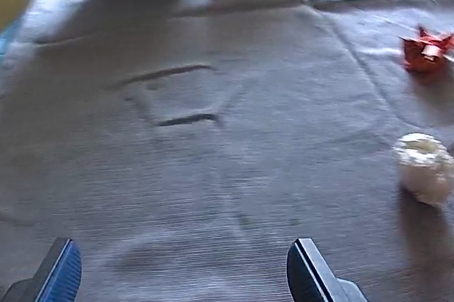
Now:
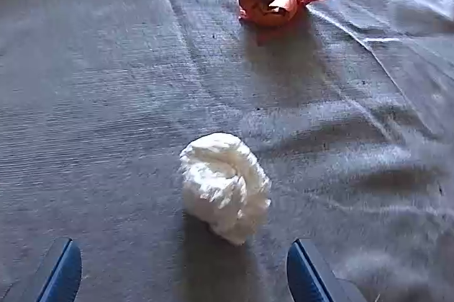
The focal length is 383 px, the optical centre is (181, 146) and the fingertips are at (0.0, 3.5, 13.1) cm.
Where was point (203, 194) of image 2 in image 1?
[419, 166]
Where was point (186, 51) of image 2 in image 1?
[375, 90]
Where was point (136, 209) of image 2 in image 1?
[367, 190]
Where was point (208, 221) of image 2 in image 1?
[418, 192]
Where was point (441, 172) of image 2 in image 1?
out of view
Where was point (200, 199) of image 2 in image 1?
[417, 169]
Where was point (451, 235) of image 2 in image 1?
out of view
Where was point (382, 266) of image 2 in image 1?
out of view
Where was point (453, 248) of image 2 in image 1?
out of view
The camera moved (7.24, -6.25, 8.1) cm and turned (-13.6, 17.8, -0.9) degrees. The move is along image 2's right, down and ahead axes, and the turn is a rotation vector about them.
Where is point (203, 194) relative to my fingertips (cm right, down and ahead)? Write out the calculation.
Same point in image 1: (419, 166)
Lens distortion: noticeable, but triangulation still works here
With the camera's turn undone = (419, 166) rotated by (13.6, -17.8, 0.9) degrees = (279, 79)
Disparity in y = 79 - 194 = -115 px
Pixels from centre = 79 - 146 = -67 px
Depth = (focal length * move down - pixels from centre * move ahead) / disparity = (383 * (-6.25) - (-67) * 8.1) / (-115) = (-2393.75 - (-542.7)) / (-115) = -1851.05 / (-115) = 16.1 cm
Right of the camera = (x - centre x) * depth / focal length = (203 - 181) * 16.1 / 383 = 0.9 cm
Down from the camera = (y - centre y) * depth / focal length = (194 - 146) * 16.1 / 383 = 2.0 cm
Offset = (right, down, depth) - fingertips = (0.9, 2.0, 16.1) - (0.0, 3.5, 13.1) = (0.9, -1.5, 3.0) cm
Between the fingers? no
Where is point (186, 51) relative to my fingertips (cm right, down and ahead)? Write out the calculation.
Same point in image 1: (375, 90)
Lens distortion: too large to triangulate
Estimated depth: about 24.9 cm
Right of the camera: about 0.3 cm
Down from the camera: about -6.4 cm
Offset = (right, down, depth) - fingertips = (0.3, -6.4, 24.9) - (0.0, 3.5, 13.1) = (0.3, -9.9, 11.8) cm
Between the fingers? no
